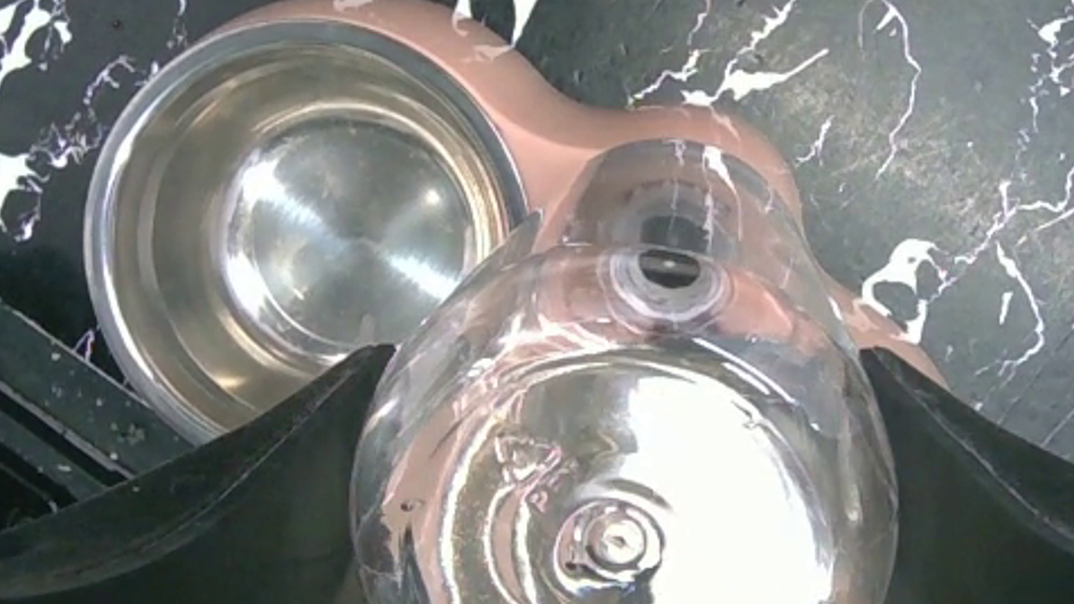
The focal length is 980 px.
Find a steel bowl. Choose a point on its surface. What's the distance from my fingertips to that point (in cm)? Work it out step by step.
Where the fingertips would meet: at (625, 373), depth ≈ 14.9 cm
Steel bowl: at (307, 188), depth ≈ 32.6 cm
Ahead = object depth − fingertip depth = 32.6 − 14.9 = 17.7 cm
Right of the fingertips ≈ -10.9 cm
Down from the fingertips ≈ -3.8 cm
Straight-line distance = √(ahead² + right² + down²) = √(17.7² + (-10.9)² + (-3.8)²) = 21.1 cm
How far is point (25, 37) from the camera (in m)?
0.333
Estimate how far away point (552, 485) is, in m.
0.111
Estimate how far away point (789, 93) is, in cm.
31.9
